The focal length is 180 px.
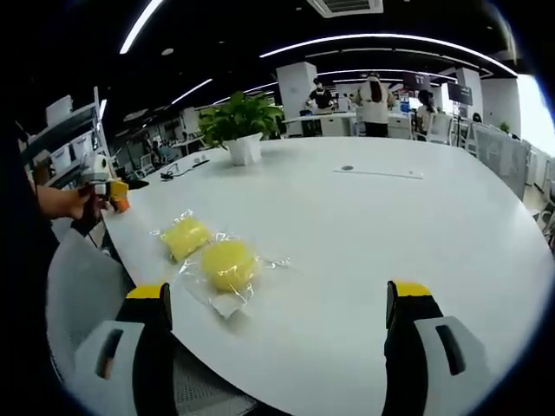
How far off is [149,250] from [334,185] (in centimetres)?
50.1

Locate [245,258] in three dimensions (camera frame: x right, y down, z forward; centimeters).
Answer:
(-4.5, 7.3, 23.7)

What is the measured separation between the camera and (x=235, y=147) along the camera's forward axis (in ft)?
2.44

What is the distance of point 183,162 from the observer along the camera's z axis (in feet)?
4.32

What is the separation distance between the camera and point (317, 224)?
337mm

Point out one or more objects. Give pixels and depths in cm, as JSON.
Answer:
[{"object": "potted plant", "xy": [243, 126], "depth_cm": 69.2}, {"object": "rounder block", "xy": [230, 264], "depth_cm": 22.7}, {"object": "squarish block", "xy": [185, 236], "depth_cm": 31.3}]

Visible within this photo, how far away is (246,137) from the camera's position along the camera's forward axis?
2.344ft

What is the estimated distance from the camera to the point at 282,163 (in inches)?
28.27

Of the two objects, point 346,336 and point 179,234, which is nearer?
point 346,336

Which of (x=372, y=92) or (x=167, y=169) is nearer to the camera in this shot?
(x=167, y=169)

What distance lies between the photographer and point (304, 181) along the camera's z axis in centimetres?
52.1

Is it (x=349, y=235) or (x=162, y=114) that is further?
(x=162, y=114)

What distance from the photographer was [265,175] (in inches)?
24.48

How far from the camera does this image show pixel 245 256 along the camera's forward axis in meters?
0.24

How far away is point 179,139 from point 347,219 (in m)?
6.50

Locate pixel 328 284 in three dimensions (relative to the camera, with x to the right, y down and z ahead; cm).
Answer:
(6.5, 10.5, 21.8)

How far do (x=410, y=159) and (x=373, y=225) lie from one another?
46.1cm

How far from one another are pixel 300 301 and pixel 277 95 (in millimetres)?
6467
